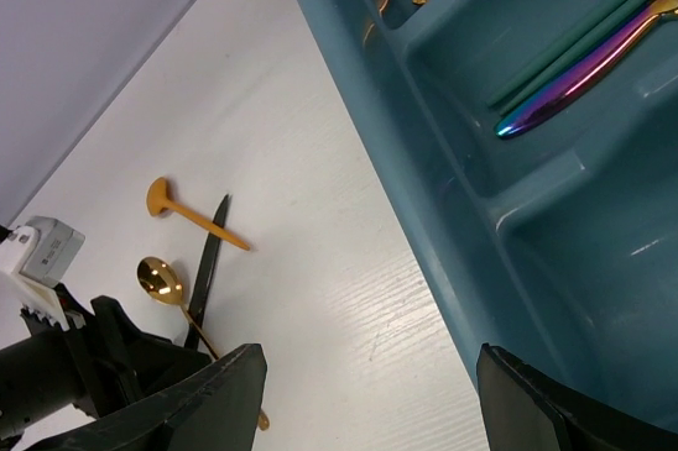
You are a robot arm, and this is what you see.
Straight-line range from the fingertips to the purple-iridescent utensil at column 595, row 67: 8.2 inches.
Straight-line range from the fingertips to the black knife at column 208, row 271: 12.8 inches.
